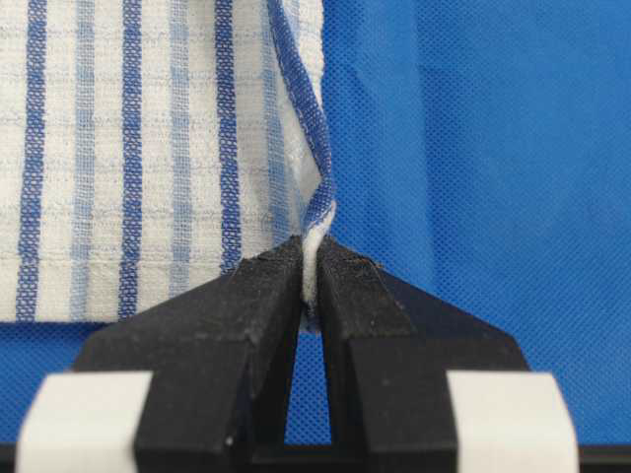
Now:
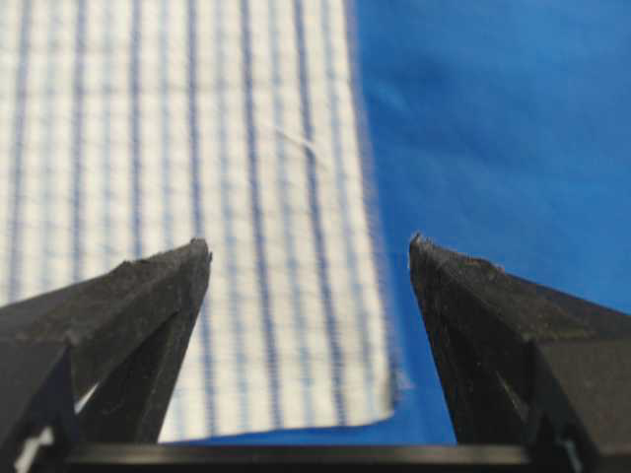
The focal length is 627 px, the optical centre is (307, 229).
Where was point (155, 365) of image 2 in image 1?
on the gripper
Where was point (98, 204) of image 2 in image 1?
out of view
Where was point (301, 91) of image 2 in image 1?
out of view
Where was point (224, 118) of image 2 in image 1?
out of view
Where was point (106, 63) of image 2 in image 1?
out of view
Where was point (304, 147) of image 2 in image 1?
out of view
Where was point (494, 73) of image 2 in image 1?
out of view
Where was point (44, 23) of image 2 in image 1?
out of view
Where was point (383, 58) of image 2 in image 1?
out of view
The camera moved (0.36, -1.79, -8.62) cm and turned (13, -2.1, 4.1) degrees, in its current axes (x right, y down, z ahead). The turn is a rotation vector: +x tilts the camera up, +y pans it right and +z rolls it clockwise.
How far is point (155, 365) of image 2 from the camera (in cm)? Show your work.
Match in image 1: it moves with the camera, so can't triangulate
Depth ~ 13.5 cm
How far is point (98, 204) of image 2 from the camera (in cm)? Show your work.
Match in image 1: out of view, so can't triangulate
Depth ~ 28.8 cm
